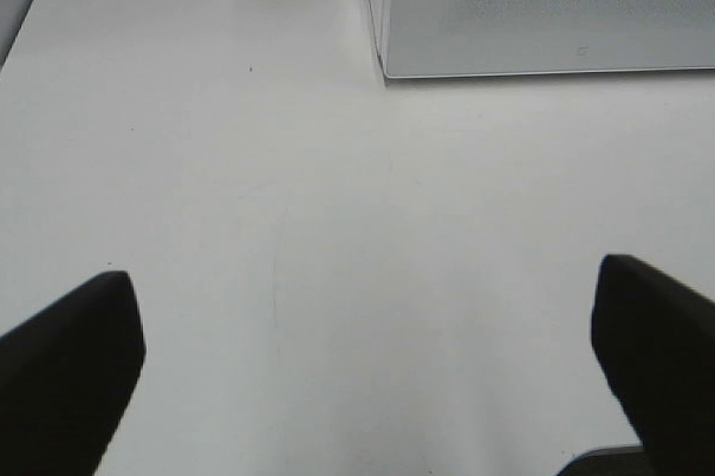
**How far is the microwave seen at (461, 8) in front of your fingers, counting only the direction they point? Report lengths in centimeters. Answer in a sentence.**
In the pointing direction, the distance still to close between the jaws and the microwave seen at (461, 8) is 40.1 cm.

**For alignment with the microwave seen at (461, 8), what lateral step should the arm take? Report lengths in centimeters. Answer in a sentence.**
The TCP must translate sideways to align with the microwave seen at (461, 8), by 8.2 cm to the right.

